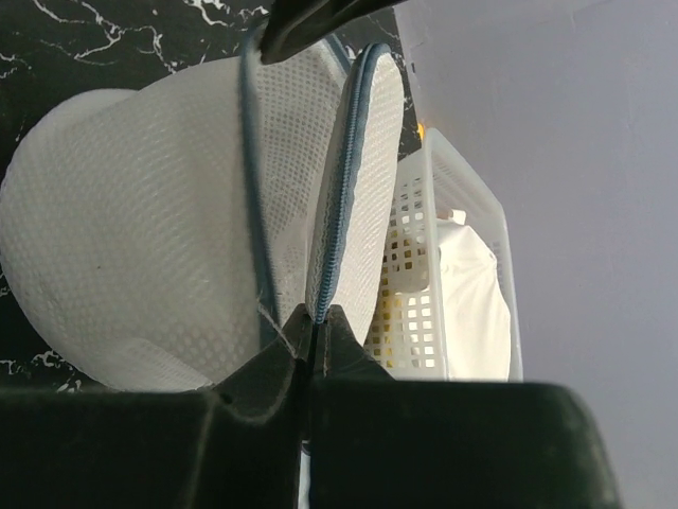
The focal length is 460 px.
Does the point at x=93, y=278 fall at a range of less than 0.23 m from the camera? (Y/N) Y
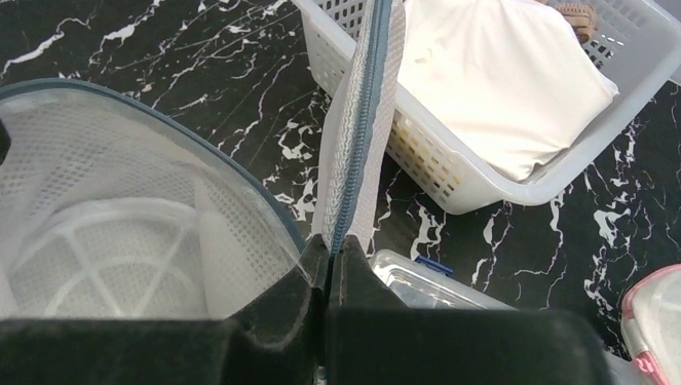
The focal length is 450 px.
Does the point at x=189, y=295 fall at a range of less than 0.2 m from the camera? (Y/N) N
